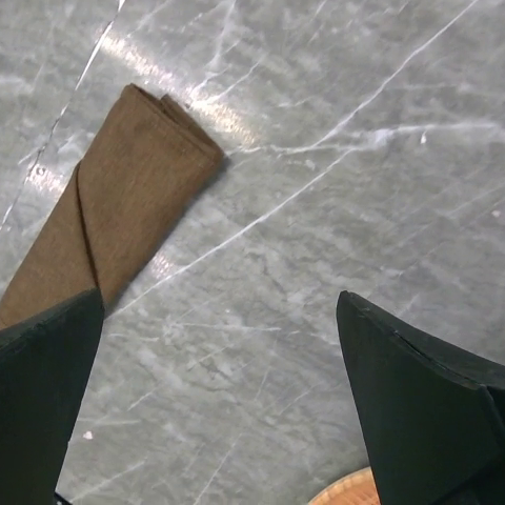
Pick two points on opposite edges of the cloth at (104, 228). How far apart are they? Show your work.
Physical size ≈ 8.6 cm
Endpoints: (59, 200), (150, 257)
Apparent size = sqrt((150 - 59)^2 + (257 - 200)^2) = 107 px
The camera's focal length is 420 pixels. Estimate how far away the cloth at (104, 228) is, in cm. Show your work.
Depth = focal length * physical size / apparent size = 420 * 8.6 / 107 = 33.8 cm
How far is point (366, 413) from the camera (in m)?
0.12
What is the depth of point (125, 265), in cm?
33.5
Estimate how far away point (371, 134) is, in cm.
31.2
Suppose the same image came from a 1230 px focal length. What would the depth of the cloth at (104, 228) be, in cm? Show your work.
Depth = focal length * physical size / apparent size = 1230 * 8.6 / 107 = 98.9 cm
